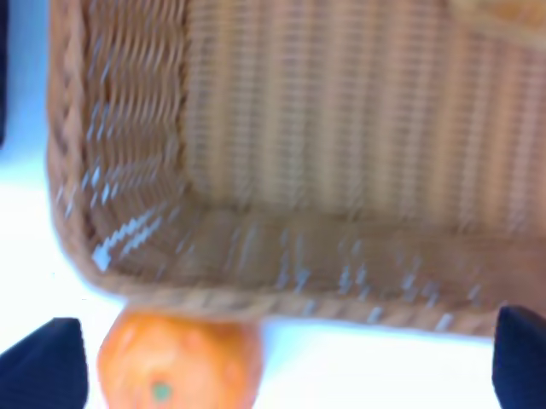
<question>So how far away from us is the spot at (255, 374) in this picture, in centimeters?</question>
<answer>22.6 cm</answer>
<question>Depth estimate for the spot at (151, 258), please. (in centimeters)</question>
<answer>19.9 cm</answer>
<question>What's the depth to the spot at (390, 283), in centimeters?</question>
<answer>19.5 cm</answer>
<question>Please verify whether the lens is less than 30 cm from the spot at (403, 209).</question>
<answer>Yes</answer>
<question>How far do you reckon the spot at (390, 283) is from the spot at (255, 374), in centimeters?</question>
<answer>7.5 cm</answer>
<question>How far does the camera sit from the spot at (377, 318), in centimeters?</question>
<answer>18.5 cm</answer>
